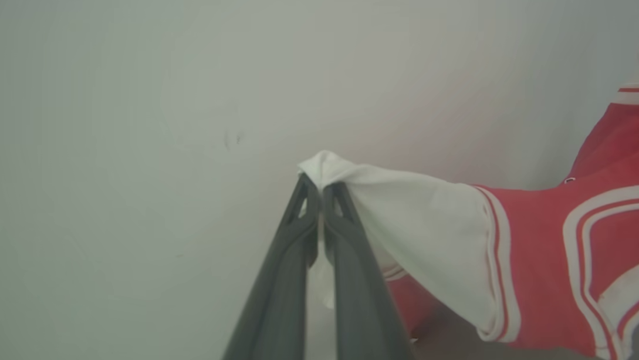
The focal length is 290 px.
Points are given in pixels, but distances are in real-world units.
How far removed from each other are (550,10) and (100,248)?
1.837 feet

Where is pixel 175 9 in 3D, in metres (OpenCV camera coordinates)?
(-0.115, -0.137, 0.222)

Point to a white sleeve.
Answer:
(422, 226)

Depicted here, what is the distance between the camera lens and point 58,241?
295 millimetres

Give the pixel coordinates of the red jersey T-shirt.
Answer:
(539,262)

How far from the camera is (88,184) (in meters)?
0.274

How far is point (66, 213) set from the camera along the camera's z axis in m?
0.283

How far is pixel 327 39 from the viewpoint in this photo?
257 mm

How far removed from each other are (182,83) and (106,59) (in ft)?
0.192

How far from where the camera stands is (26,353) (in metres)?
0.346

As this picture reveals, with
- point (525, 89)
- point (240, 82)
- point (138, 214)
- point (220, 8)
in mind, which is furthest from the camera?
point (525, 89)

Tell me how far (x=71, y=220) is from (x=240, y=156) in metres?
0.175

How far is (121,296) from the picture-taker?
34.2 centimetres

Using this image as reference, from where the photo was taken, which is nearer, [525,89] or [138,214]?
[138,214]

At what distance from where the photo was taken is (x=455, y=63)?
0.296 metres

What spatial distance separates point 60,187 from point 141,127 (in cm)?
9.8

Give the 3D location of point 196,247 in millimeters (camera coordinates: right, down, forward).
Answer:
(-139, 76, 336)

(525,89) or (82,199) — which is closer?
(82,199)

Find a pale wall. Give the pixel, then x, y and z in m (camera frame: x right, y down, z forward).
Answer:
(134, 74), at (-0.156, -0.088, 0.238)

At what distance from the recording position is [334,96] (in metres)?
0.285
